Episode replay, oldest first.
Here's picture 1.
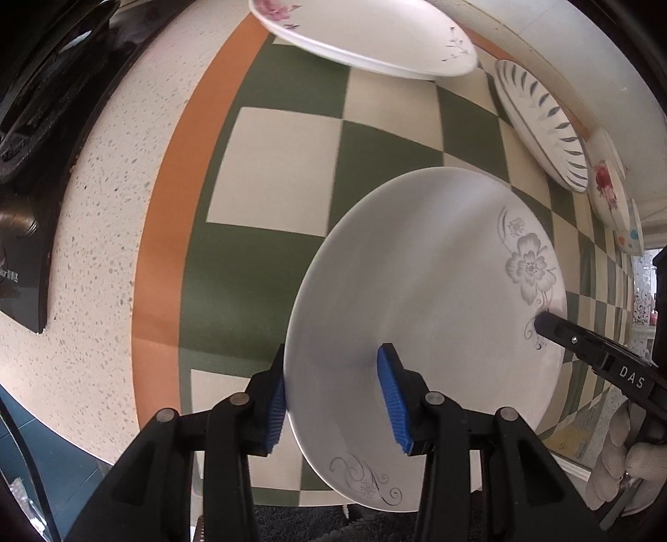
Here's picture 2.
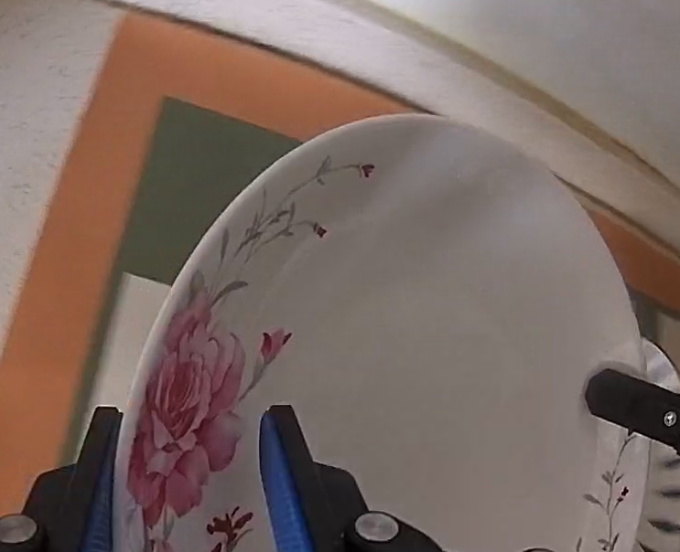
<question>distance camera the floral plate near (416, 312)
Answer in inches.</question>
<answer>6.7 inches.</answer>
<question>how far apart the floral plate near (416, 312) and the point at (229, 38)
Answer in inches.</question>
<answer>Estimated: 7.6 inches.</answer>
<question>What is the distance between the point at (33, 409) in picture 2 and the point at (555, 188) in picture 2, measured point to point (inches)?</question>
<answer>Around 8.1 inches.</answer>
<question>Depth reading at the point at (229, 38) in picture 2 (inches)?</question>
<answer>About 10.9 inches.</answer>
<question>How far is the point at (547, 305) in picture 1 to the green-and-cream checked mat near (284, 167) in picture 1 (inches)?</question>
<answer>Just about 8.6 inches.</answer>
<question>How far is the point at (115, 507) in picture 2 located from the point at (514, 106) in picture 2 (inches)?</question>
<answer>12.5 inches or so.</answer>
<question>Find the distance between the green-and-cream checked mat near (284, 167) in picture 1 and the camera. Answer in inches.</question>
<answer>5.8 inches, roughly.</answer>
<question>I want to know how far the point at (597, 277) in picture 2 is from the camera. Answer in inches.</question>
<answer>It's roughly 7.5 inches from the lens.</answer>
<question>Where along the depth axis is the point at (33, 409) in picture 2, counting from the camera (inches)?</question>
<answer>Depth: 7.4 inches.</answer>
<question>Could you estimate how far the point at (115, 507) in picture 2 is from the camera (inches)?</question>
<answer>3.4 inches, roughly.</answer>
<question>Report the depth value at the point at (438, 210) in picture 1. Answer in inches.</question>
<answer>It's roughly 5.0 inches from the lens.</answer>
